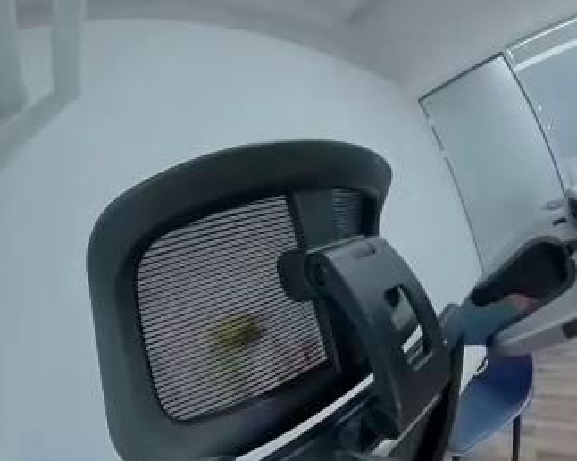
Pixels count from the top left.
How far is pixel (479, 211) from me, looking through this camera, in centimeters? Roughly 217.1 cm.
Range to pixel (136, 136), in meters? Roughly 0.874 m.
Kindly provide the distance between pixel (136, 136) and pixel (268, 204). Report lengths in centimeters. Roughly 91.7 cm.
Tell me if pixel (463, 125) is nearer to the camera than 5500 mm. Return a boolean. True
